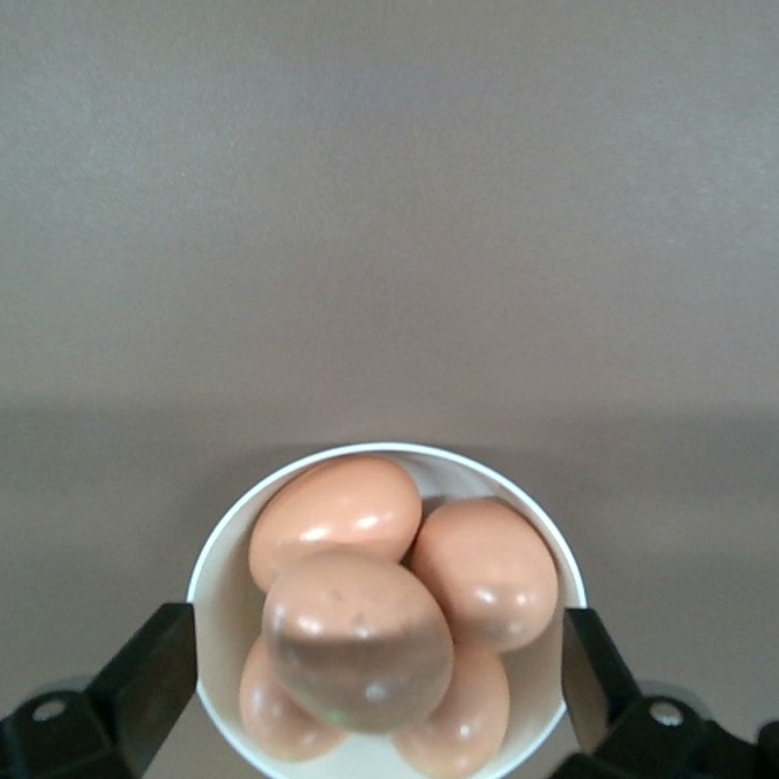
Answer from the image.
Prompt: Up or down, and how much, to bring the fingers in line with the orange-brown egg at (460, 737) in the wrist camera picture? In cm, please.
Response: 4.6 down

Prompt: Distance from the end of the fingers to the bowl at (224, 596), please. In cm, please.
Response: 6.4

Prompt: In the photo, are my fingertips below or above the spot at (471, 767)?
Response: above

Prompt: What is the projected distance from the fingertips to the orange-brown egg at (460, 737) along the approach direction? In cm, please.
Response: 1.7

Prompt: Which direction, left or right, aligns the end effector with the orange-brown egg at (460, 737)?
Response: right

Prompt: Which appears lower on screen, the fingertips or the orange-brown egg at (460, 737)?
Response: the orange-brown egg at (460, 737)

